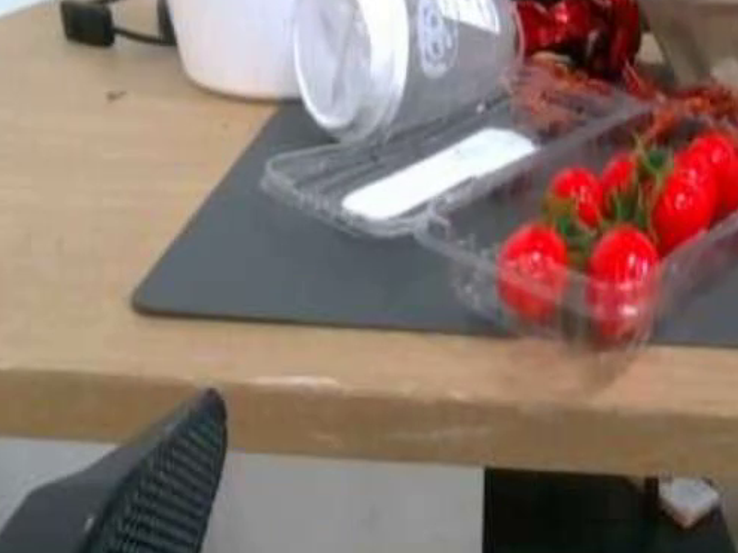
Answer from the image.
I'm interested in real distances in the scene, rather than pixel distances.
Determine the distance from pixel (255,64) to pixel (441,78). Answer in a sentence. The distance of pixel (255,64) from pixel (441,78) is about 13.8 cm.
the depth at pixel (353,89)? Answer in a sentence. The range from the camera to pixel (353,89) is 39.7 cm.
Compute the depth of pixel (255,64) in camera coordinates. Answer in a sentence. Looking through the camera, pixel (255,64) is about 49.0 cm away.
